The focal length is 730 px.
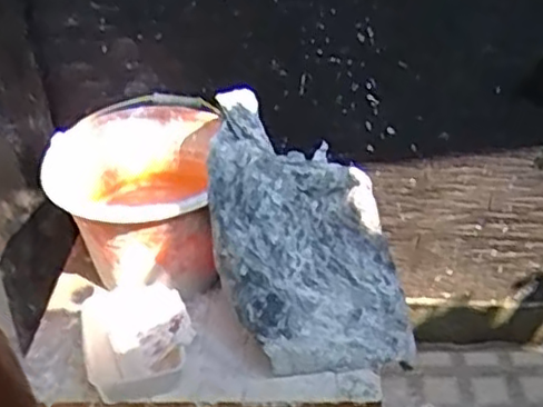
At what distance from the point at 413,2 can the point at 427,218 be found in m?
0.41

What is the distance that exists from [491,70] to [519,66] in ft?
0.14

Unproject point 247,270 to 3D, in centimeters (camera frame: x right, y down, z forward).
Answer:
(-2.8, 8.0, 86.7)

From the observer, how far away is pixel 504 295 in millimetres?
1414

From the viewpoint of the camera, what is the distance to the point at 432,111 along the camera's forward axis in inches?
47.19

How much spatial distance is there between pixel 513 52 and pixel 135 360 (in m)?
0.71

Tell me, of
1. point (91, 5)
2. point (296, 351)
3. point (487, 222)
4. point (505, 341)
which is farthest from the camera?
point (505, 341)

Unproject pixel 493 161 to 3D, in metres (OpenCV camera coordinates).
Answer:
(0.379, -0.071, 1.233)

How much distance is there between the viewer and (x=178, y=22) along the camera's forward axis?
1.10m

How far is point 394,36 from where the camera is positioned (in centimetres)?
111.1

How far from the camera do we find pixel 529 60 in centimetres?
110.3

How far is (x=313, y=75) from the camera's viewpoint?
45.29 inches

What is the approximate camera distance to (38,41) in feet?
3.79

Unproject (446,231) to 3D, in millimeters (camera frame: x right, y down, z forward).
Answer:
(323, 52, 1333)

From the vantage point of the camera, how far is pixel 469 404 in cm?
138.2

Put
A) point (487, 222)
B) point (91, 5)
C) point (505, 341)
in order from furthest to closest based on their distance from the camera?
point (505, 341) → point (487, 222) → point (91, 5)

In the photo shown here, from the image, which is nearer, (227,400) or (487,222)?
(227,400)

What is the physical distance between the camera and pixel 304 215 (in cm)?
98.4

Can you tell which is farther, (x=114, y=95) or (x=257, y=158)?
(x=114, y=95)

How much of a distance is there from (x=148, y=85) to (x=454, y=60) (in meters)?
0.48

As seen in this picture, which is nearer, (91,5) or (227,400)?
(227,400)

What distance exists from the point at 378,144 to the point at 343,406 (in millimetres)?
506

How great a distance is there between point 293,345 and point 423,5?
547 millimetres
